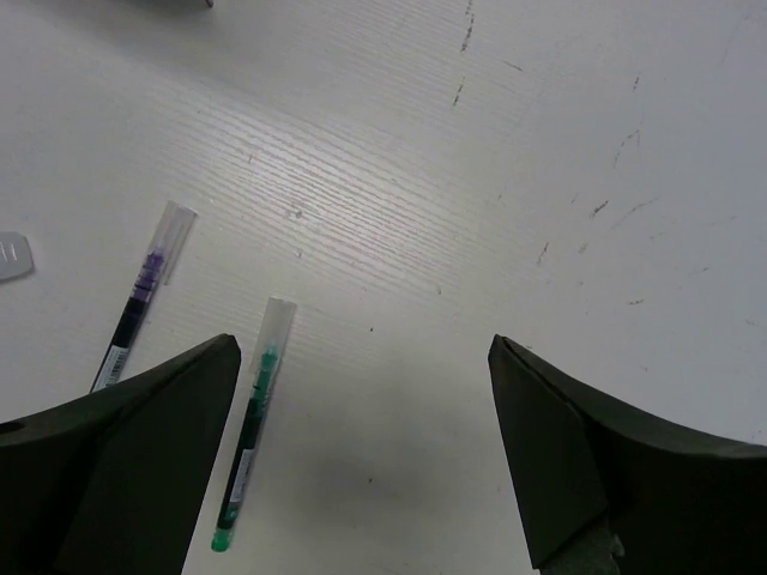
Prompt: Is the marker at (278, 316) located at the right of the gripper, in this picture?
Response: No.

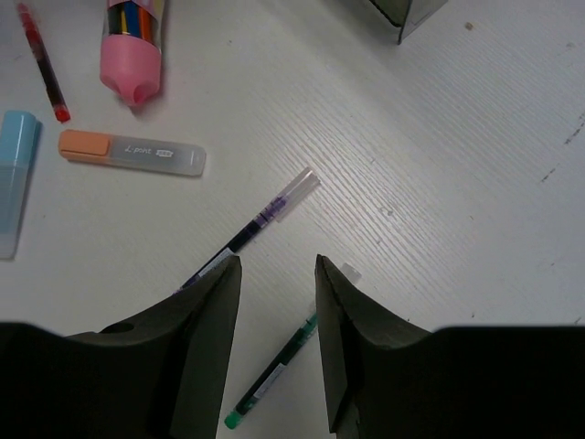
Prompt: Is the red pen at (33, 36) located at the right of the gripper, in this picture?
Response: No.

